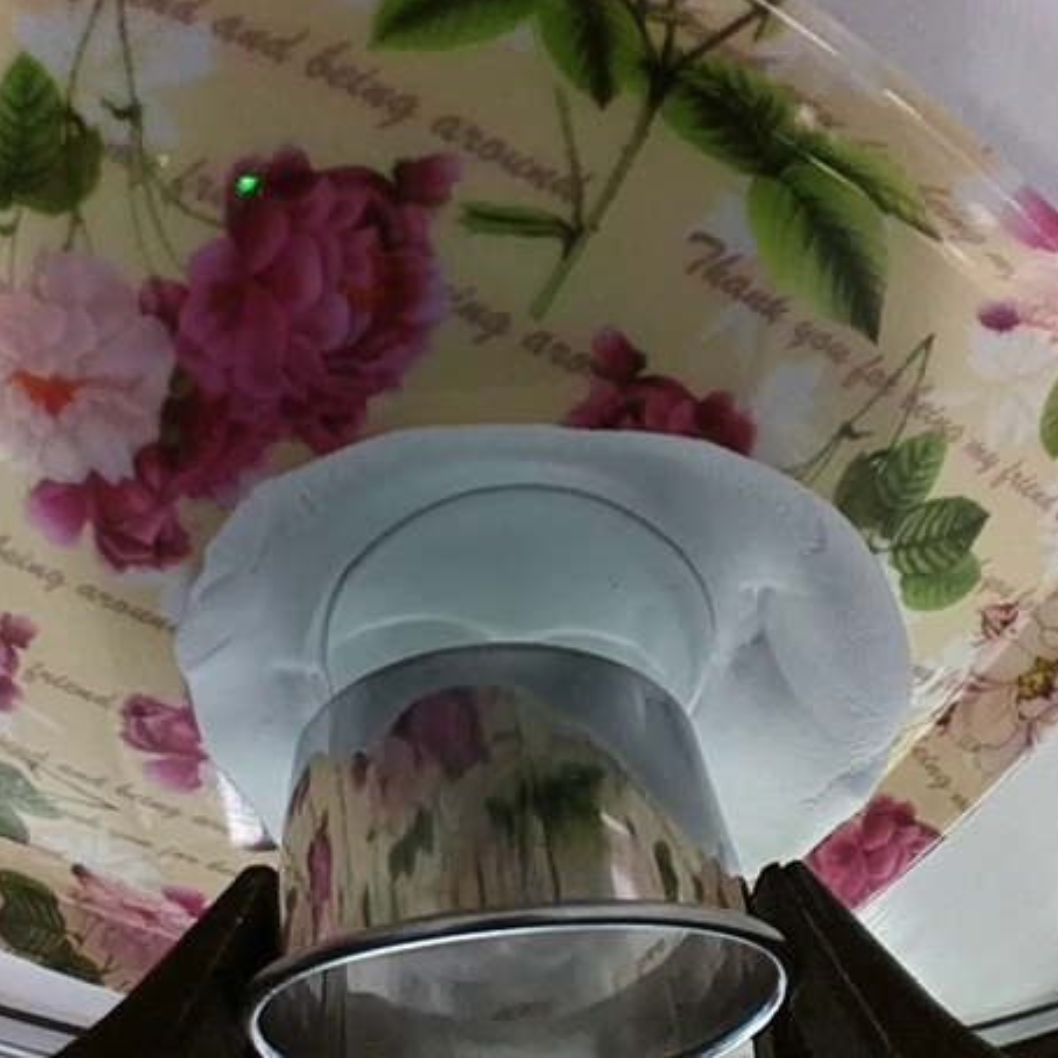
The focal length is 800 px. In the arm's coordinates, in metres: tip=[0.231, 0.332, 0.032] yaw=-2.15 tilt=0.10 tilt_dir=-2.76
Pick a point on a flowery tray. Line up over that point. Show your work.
Flowery tray: at (182, 217)
Going straight down, the gripper lands at: (553, 902)
Error right in the image ≈ -0.038 m
Error up in the image ≈ 0.079 m
Image right, in the arm's axes = (cos(yaw), sin(yaw)) = (cos(-2.15), sin(-2.15)) = (-0.547, -0.837)
Image up, in the arm's axes = (-sin(yaw), cos(yaw)) = (0.837, -0.547)
Move = error right × image right + error up × image up = -0.038 × (-0.547, -0.837) + 0.079 × (0.837, -0.547) = (0.087, -0.011) m
Target = tip + move = (0.231, 0.332) + (0.087, -0.011) = (0.318, 0.321) m
Distance to move = √(0.087² + (-0.011)²) = 0.088 m
Already lined up (within 0.02 m)? 0.088 ≥ 0.02, so no
